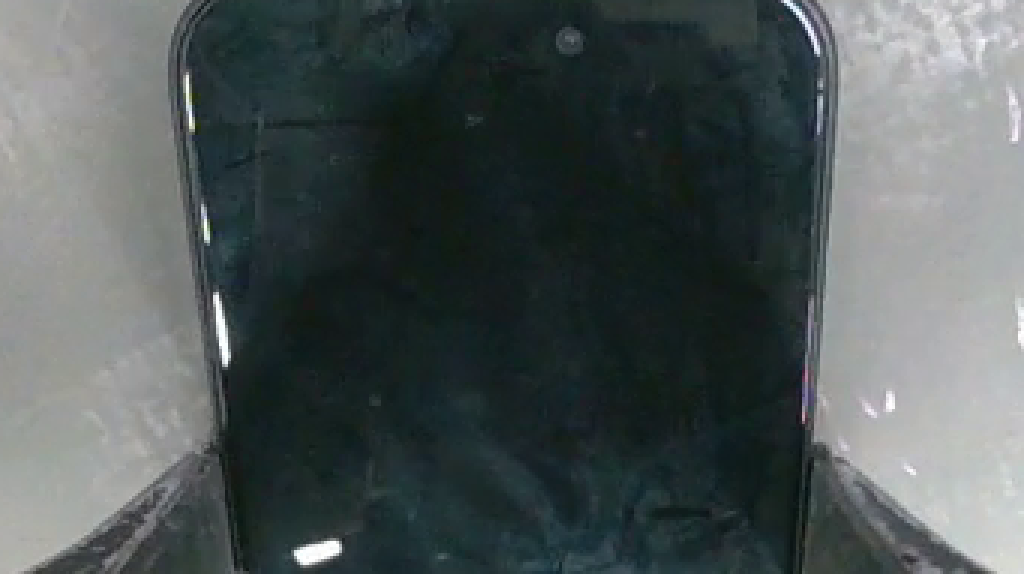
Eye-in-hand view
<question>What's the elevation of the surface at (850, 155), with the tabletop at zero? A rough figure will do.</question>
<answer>Approx. 0 cm.</answer>
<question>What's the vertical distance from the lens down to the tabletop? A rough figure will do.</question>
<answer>Approx. 13 cm.</answer>
